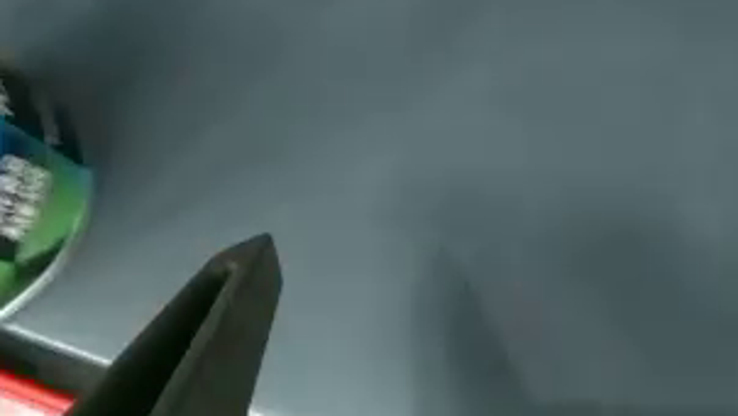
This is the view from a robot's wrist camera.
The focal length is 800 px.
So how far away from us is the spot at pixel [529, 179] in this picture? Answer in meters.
0.174 m
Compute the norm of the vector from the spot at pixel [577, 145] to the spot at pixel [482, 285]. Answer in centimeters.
3.8 cm
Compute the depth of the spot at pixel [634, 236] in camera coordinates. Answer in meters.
0.162 m
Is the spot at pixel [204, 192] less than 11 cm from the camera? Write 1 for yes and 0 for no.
0
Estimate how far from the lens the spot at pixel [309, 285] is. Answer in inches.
7.1 in
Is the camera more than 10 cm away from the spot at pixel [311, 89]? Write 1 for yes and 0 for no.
1
